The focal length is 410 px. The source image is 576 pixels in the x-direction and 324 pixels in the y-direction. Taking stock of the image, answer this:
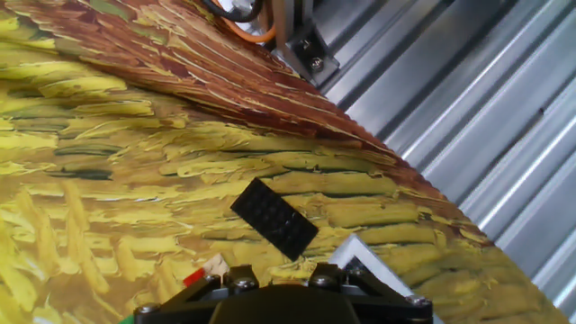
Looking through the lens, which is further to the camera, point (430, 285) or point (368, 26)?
point (368, 26)

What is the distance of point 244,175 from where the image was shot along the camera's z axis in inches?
12.42

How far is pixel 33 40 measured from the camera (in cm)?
32.7

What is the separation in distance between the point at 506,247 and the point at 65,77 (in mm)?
354

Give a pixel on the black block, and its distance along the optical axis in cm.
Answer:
(274, 217), 31.2 cm

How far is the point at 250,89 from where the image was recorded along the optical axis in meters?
0.33

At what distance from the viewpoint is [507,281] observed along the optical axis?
1.015 ft

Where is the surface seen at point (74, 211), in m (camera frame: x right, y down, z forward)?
(-0.164, 0.040, 0.311)

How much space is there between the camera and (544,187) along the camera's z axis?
0.32m

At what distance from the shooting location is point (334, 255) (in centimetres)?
30.9

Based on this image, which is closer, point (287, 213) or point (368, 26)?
point (287, 213)

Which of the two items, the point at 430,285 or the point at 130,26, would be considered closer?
the point at 430,285

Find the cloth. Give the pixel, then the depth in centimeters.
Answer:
(107, 180), 31.5 centimeters

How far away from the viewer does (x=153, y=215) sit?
311 mm

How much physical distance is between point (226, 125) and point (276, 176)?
0.181 feet

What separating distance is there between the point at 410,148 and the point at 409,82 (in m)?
0.06

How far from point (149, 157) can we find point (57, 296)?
122 mm

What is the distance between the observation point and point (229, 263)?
1.011 feet

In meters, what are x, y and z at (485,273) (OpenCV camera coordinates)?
(0.148, 0.087, 0.310)
